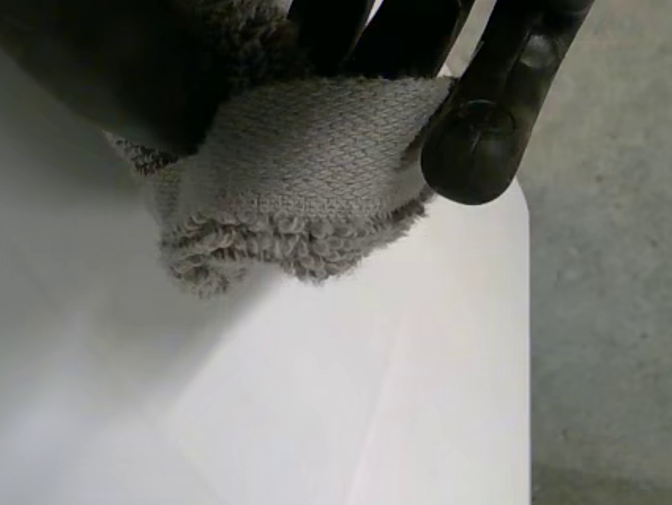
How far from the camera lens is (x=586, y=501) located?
0.85m

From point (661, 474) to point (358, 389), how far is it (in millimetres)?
704

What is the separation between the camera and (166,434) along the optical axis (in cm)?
15.5

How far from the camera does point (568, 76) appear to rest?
0.60 metres

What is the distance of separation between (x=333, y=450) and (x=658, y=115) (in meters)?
0.53

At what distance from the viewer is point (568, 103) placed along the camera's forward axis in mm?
615

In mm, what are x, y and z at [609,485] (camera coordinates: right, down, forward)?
(336, 287, 826)

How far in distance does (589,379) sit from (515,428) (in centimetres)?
43.1

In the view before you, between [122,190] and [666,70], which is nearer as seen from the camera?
[122,190]

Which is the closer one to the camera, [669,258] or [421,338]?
[421,338]

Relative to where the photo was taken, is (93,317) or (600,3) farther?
(600,3)

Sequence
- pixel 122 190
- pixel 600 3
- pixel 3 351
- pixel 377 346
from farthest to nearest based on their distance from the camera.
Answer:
1. pixel 600 3
2. pixel 377 346
3. pixel 122 190
4. pixel 3 351

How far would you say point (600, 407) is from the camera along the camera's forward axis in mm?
774

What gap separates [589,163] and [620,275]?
131 millimetres

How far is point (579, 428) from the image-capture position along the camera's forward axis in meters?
0.80

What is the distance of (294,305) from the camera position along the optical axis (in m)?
0.22

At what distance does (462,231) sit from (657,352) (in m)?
0.41

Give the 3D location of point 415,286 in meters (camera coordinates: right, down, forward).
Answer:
(0.040, 0.017, 0.326)

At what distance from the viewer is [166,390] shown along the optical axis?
0.523 ft

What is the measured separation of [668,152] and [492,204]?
0.676ft

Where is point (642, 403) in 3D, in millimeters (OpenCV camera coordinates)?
(347, 170, 757)

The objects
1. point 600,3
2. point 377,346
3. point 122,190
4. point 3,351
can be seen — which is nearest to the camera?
point 3,351

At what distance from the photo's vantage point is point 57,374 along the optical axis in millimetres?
135
